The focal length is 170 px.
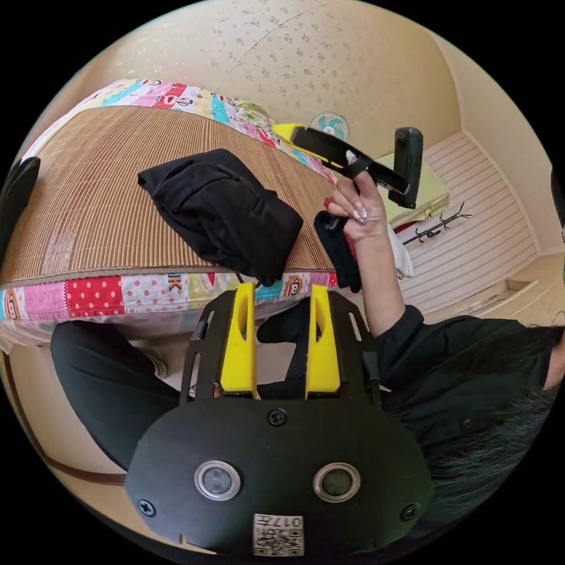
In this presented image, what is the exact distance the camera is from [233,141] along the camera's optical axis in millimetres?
571

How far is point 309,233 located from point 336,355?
23.22 inches

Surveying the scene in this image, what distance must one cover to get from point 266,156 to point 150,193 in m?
0.665

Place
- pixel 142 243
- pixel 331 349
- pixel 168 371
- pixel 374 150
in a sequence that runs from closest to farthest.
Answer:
pixel 331 349 → pixel 142 243 → pixel 168 371 → pixel 374 150

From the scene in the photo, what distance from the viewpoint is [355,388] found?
0.198ft

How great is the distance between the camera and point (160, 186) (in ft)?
0.732

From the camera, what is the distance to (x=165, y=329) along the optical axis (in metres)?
0.368

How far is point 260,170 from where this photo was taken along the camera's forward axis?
597mm

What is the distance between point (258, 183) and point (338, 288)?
1.548ft

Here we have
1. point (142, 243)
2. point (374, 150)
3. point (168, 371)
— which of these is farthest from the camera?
point (374, 150)

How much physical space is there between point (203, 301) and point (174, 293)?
0.191 feet

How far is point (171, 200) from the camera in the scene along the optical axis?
0.788 ft

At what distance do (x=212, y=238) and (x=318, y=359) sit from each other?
28.8 centimetres

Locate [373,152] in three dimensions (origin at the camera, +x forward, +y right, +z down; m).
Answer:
(1.683, 1.228, -1.907)

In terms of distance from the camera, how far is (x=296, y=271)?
477mm

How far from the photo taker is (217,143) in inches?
19.10

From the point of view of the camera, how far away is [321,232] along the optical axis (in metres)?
0.647

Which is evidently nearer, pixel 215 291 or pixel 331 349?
pixel 331 349

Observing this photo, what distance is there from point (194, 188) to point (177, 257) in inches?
5.07

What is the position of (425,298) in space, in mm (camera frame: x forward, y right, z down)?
(2032, 2146, 161)

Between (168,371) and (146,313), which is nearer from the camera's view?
(146,313)

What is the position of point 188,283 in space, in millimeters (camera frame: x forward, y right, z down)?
(272, -177, -8)

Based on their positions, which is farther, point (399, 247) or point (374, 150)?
point (374, 150)
